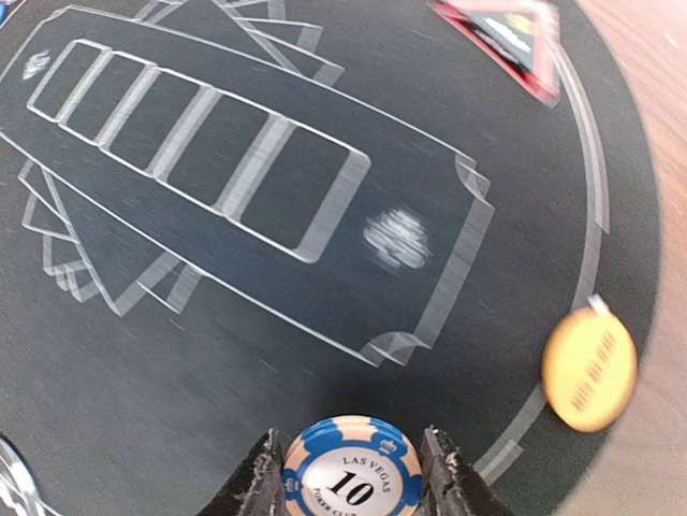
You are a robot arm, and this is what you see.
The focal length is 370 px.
What's the z-distance of point (x=61, y=140) from the camera?
~0.13m
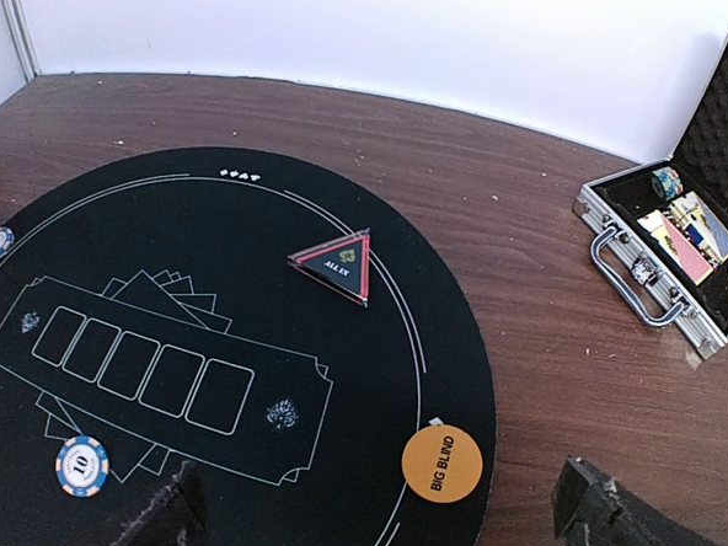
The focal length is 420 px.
What's the z-distance of point (x=182, y=103) from the camera?
~0.46m
